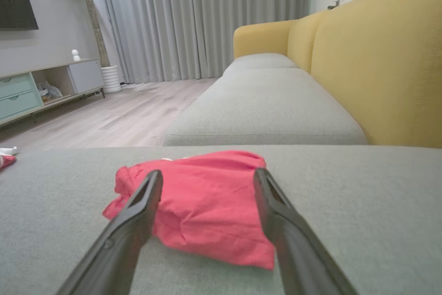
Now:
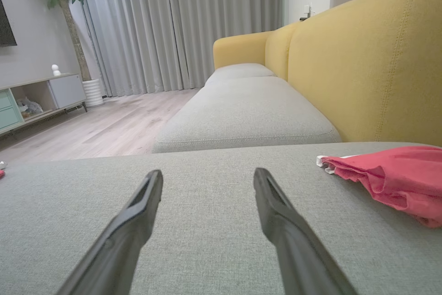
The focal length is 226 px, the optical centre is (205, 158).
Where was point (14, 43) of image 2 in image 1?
[36, 27]
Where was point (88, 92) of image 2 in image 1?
[107, 79]
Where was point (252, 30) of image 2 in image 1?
[276, 18]
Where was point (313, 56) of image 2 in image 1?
[340, 48]
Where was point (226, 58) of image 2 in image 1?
[246, 47]
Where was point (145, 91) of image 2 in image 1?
[162, 79]
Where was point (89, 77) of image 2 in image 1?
[108, 63]
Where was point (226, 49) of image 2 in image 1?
[247, 37]
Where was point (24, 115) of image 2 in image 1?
[44, 99]
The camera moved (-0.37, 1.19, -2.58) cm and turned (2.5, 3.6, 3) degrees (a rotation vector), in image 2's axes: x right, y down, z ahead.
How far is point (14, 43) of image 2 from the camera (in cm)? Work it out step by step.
Same point in image 1: (36, 27)
Lens distortion: too large to triangulate
Estimated depth: about 226.2 cm
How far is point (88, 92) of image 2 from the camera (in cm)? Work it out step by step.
Same point in image 1: (107, 79)
Lens distortion: small
With the camera's turn undone = (107, 79) rotated by (-2.5, -3.6, -3) degrees = (87, 93)
Disparity in x = 87 - 88 = -1 px, too small to triangulate
Estimated depth: about 314.4 cm
